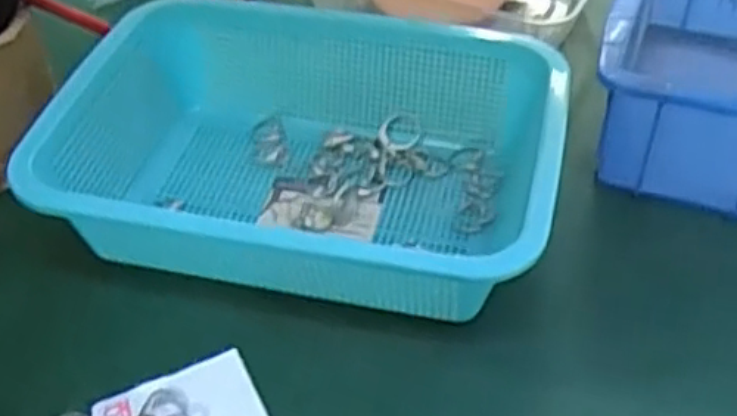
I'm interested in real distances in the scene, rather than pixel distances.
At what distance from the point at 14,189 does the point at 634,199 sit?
34.6 cm

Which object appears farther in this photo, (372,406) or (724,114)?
(724,114)

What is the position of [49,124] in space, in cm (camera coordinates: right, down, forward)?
(-16.3, -4.2, 43.9)

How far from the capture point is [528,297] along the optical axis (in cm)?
46.2

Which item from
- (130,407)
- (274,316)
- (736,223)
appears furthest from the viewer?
(736,223)

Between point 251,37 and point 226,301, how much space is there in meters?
0.175

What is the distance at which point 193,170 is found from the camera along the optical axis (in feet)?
1.692

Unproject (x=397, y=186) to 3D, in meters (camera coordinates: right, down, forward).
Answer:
(0.017, -0.013, 0.509)

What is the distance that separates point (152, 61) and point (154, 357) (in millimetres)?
180

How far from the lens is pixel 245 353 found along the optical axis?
1.414 feet

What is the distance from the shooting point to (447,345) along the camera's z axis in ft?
1.434

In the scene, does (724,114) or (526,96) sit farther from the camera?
(526,96)

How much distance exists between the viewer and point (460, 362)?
429 millimetres

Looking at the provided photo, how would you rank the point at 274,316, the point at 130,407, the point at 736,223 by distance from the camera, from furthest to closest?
the point at 736,223 > the point at 274,316 > the point at 130,407

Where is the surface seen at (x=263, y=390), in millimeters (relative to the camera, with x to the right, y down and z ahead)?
(-52, 89, 415)

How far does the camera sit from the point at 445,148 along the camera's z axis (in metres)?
0.525

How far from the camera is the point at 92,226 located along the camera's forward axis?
0.448 meters

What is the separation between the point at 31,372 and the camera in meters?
0.437

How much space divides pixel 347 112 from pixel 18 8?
7.75 inches

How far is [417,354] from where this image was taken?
1.420ft

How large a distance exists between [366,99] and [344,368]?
0.184m

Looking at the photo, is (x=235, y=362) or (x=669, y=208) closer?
(x=235, y=362)

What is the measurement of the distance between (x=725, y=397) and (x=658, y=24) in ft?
1.011
